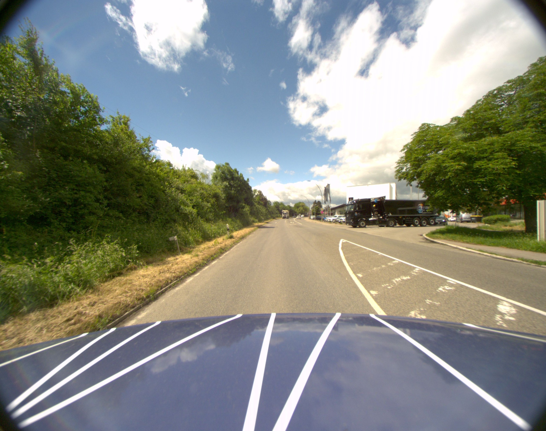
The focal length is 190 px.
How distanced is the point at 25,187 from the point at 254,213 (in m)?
38.4

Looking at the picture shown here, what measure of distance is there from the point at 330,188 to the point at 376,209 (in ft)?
68.9

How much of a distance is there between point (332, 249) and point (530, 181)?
1093 cm

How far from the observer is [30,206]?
571 centimetres

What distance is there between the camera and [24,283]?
10.4 ft

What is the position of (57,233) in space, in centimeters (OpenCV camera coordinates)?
(-741, 53, 655)

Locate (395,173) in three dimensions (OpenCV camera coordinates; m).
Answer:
(9.63, -3.54, 15.27)

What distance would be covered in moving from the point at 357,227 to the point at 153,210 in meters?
22.9

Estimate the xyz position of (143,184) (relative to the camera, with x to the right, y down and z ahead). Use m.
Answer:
(-7.03, -1.78, 10.30)

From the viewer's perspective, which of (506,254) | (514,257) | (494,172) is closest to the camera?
(514,257)

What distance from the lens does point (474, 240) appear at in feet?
35.0

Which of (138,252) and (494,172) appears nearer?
(138,252)

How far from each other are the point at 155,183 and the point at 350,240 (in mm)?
13172

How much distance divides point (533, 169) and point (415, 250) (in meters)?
7.76

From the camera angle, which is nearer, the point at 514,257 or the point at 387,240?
the point at 514,257

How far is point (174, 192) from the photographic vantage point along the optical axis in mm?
15127

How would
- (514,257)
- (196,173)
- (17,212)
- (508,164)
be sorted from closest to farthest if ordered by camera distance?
(17,212) → (514,257) → (508,164) → (196,173)

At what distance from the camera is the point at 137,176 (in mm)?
10165

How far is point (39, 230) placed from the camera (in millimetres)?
6105

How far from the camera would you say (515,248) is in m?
8.40

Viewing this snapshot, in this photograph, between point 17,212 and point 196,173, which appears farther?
point 196,173

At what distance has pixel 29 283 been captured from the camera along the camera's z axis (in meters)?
3.28

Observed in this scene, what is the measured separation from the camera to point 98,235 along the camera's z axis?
7.41m
